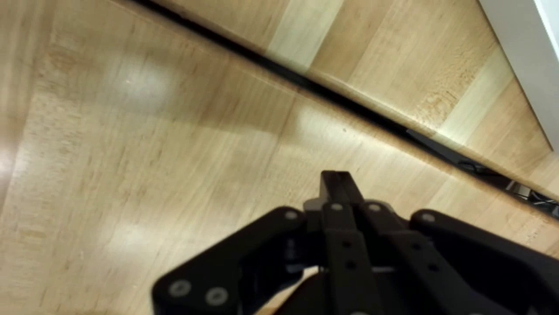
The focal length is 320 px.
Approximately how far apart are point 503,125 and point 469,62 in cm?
6.2

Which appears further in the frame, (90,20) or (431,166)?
(431,166)

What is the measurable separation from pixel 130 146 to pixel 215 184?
0.181ft

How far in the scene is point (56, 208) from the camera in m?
0.189

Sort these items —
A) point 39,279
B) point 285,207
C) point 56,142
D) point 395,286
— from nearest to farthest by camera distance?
point 395,286
point 285,207
point 56,142
point 39,279

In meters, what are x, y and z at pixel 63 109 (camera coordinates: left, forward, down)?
(0.113, 0.167, -0.025)

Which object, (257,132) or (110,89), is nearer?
(110,89)

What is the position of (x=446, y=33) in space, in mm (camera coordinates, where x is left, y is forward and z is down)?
(-99, 191, -74)

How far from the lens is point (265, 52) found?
0.177 metres

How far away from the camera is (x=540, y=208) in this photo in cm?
28.7

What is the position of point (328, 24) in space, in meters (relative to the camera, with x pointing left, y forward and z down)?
(-0.027, 0.176, -0.073)

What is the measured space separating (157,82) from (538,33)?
0.659ft

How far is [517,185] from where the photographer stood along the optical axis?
0.885ft

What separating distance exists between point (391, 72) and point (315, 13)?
0.060 metres

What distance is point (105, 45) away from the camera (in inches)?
6.24

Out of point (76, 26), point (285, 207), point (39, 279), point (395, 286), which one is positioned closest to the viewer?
point (395, 286)

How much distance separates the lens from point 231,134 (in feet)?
0.634

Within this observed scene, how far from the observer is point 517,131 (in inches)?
9.26

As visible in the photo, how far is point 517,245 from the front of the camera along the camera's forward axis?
0.106 meters

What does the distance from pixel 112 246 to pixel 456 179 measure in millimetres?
250

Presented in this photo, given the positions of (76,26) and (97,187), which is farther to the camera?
(97,187)

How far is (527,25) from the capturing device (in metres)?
0.168
